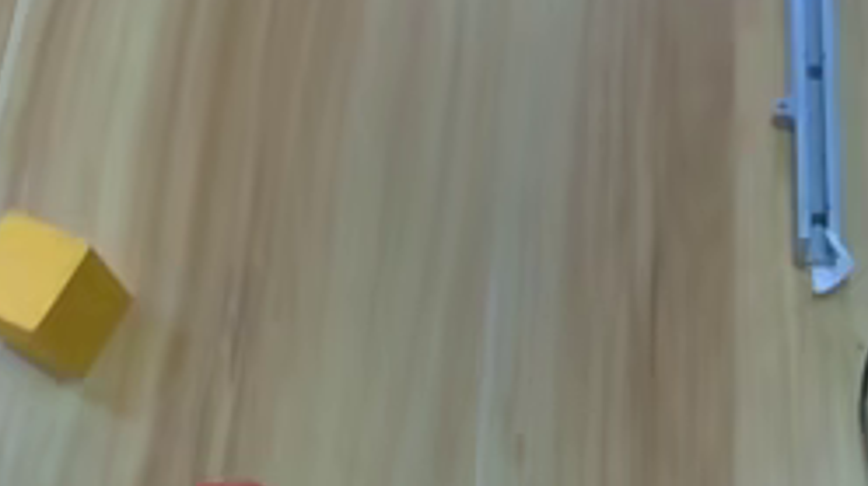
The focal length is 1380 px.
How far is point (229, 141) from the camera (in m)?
0.557
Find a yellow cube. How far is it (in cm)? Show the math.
Location: (40, 284)
Endpoints: (12, 342), (80, 240)
Span in pixels = sqrt((80 - 12)^2 + (342 - 240)^2) = 123 px
Physical span ≈ 4.4 cm
Depth = focal length * physical span / span in pixels = 1380 * 4.4 / 123 = 49.4 cm
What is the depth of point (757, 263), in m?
0.515
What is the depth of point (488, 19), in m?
0.569
